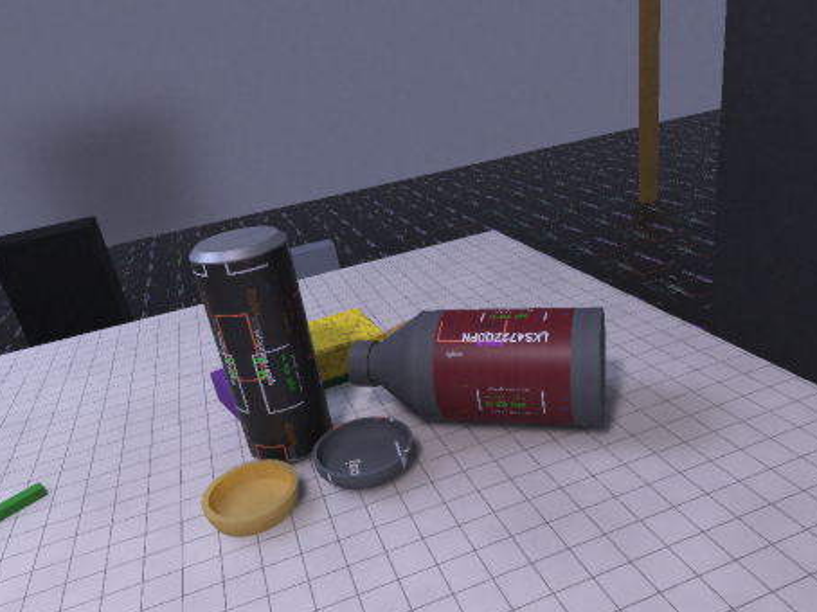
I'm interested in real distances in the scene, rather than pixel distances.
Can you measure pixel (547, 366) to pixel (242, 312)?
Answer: 16.4 centimeters
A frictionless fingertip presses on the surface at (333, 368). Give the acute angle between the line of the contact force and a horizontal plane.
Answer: 1 degree
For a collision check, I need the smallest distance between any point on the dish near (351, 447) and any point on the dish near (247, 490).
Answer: 1.1 centimeters
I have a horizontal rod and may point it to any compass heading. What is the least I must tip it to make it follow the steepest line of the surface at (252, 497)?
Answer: 0 degrees
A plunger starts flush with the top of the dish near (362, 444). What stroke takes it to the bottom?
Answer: 1.1 centimeters
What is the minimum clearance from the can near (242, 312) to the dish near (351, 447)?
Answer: 0.4 centimeters
